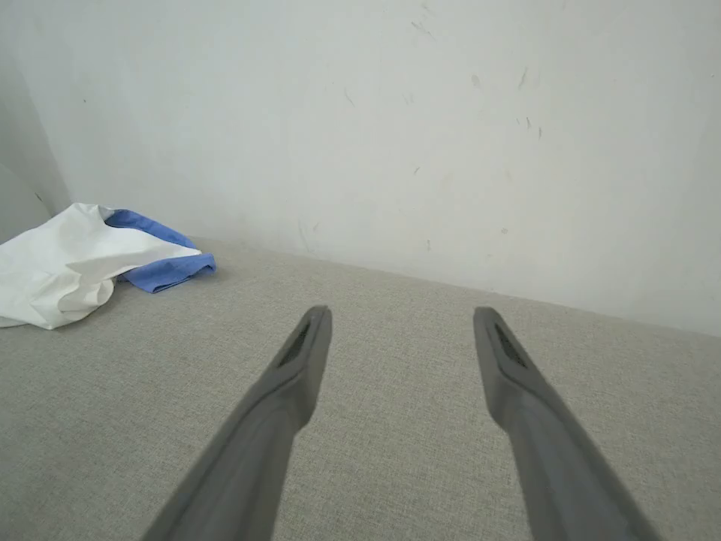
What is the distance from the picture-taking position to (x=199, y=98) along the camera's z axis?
0.72 m

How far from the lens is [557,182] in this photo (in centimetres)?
50.8

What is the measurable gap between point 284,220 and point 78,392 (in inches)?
19.06

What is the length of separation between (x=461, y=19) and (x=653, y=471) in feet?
1.77

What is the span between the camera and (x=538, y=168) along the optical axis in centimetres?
51.1

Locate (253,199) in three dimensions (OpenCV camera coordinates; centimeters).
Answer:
(-21.4, -14.2, 77.4)

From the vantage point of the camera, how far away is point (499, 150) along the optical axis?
524mm

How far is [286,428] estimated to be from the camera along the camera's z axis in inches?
3.12

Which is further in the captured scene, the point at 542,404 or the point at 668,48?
the point at 668,48

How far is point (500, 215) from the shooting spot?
56.7 cm

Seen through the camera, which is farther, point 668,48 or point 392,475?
point 668,48

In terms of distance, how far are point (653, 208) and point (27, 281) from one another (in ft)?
2.62

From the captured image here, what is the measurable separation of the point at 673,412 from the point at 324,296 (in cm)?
36.7

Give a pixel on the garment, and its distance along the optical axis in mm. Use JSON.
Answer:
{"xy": [38, 286], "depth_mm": 422}

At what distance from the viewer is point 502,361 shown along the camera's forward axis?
84 millimetres

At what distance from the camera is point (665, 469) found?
0.24m

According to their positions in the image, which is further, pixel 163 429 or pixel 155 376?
pixel 155 376

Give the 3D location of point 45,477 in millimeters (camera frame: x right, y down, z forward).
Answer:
(-222, 146, 275)
